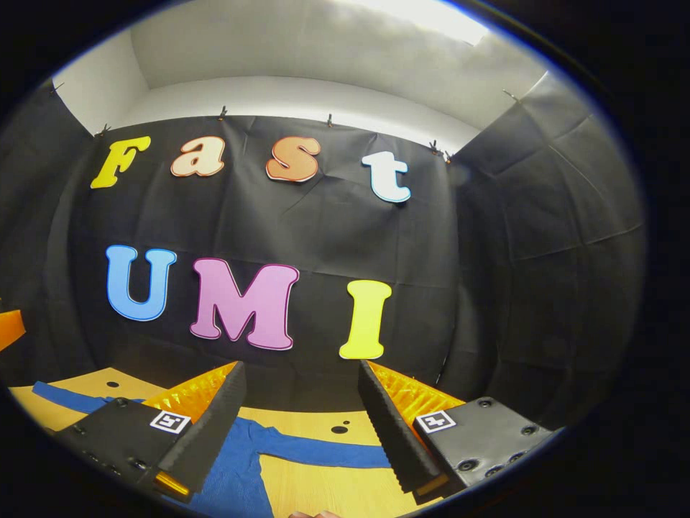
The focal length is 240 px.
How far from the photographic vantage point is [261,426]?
0.53 metres

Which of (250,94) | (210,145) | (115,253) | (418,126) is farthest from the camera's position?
(418,126)

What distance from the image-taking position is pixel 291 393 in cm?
66.9

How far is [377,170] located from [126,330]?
4.090ft

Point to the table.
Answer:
[328, 489]

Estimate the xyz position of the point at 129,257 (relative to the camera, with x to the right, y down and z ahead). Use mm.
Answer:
(-767, -15, 560)

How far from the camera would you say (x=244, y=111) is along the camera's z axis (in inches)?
33.63

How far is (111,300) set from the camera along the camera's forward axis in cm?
50.9

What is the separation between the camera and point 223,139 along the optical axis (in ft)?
2.45

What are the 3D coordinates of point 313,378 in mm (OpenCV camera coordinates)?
(-90, 465, 692)

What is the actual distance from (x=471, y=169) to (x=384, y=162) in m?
0.45

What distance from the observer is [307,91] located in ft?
3.27

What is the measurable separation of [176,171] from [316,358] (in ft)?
3.17

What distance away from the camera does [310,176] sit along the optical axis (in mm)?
820

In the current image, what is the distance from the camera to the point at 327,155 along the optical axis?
86.8 centimetres

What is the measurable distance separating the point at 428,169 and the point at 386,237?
19.62 inches

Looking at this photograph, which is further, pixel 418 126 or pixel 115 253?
pixel 418 126

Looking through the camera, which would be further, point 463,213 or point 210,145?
point 463,213
